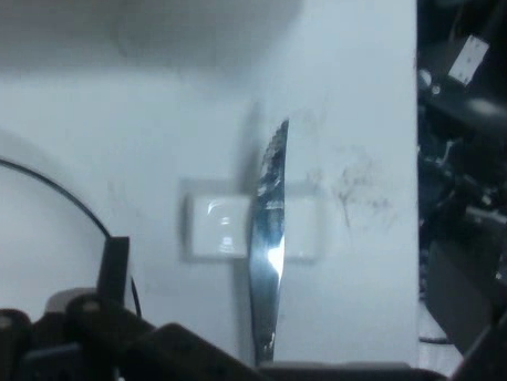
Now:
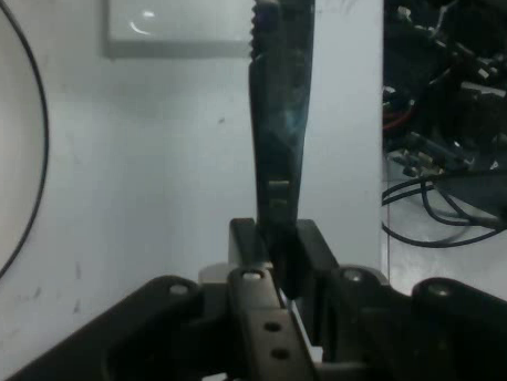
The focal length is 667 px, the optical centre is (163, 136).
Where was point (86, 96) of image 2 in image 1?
[167, 297]
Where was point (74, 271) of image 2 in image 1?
out of view
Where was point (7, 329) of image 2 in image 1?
out of view
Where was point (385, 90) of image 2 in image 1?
hidden
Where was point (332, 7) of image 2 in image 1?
[375, 225]
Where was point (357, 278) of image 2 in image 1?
on the gripper
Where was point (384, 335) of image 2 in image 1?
on the gripper
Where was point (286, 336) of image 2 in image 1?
on the gripper
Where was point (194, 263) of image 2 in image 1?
out of view
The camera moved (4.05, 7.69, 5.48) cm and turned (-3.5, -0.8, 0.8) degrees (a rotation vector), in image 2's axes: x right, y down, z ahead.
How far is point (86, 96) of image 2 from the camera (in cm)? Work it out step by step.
Same point in image 1: (167, 297)
Lens distortion: small
Corrected for the turn = (167, 297) rotated by (3.5, 0.8, -0.8) degrees = (178, 254)
Disparity in y = 254 − 96 = 158 px
Pixels from centre = 254 − 136 = 118 px
Depth = (focal length × move down − pixels from centre × move ahead) ÷ disparity = (667 × 7.69 − 118 × 5.48) ÷ 158 = (5129.23 − 646.64) ÷ 158 = 4482.59 ÷ 158 = 28.4 cm
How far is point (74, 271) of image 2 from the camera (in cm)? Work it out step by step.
Same point in image 1: out of view, so can't triangulate
Depth ≈ 29.1 cm
